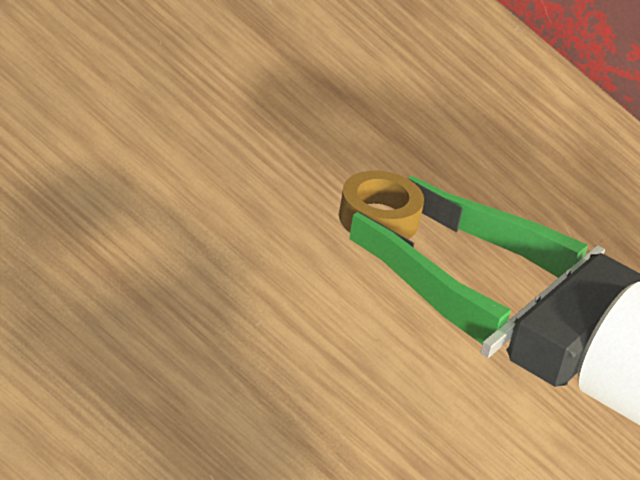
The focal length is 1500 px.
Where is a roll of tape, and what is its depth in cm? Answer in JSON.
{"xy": [382, 193], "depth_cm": 93.2}
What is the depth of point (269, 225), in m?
1.094
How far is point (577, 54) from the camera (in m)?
2.158
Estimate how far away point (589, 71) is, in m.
2.155
